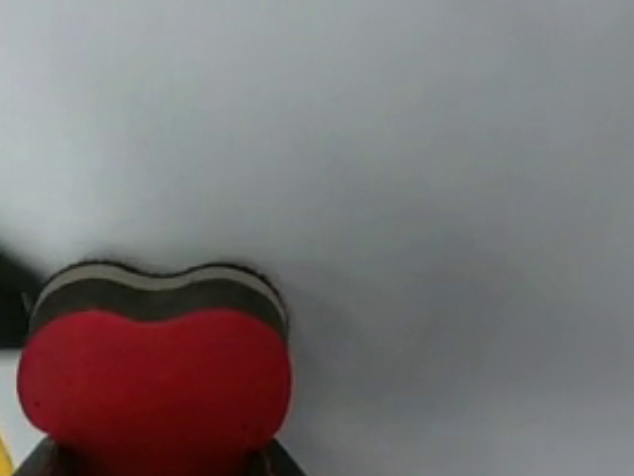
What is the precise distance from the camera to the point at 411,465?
0.534 ft

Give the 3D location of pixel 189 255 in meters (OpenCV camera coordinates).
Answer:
(-0.019, 0.003, 0.140)

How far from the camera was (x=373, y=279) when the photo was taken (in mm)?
144

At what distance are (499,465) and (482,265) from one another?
4.0cm

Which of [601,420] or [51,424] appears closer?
[51,424]

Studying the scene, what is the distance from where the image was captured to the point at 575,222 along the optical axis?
0.14 metres

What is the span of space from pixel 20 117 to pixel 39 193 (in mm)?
12

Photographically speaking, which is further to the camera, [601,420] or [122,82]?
[601,420]

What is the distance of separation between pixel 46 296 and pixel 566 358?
0.08 meters

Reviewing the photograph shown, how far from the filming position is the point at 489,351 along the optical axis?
0.496 ft

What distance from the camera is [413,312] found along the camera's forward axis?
14.7cm

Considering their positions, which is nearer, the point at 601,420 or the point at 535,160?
the point at 535,160

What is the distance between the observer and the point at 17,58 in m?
0.12

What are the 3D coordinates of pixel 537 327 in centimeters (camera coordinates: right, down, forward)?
(3.3, 1.4, 14.9)

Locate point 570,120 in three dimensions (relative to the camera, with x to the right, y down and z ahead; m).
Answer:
(0.033, -0.015, 0.133)

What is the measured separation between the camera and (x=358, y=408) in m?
0.16

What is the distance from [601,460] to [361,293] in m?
0.05

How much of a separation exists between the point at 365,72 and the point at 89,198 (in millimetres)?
43

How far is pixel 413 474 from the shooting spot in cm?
16.4

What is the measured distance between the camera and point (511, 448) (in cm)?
16.1

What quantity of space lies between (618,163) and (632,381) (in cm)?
3.9
